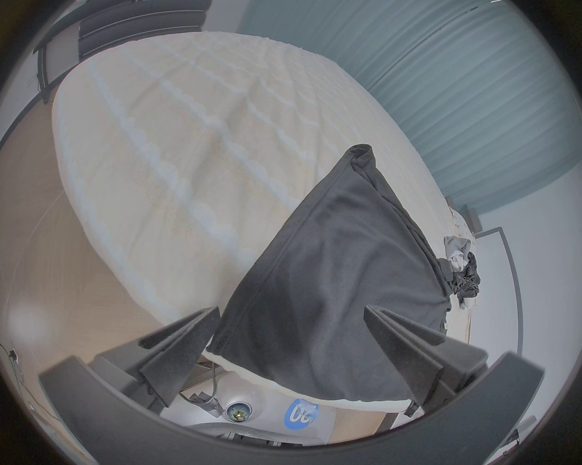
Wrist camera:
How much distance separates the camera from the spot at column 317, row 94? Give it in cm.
29.8
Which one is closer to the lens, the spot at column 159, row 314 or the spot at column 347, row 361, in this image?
spot at column 159, row 314
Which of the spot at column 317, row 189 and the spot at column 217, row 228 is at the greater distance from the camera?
spot at column 317, row 189
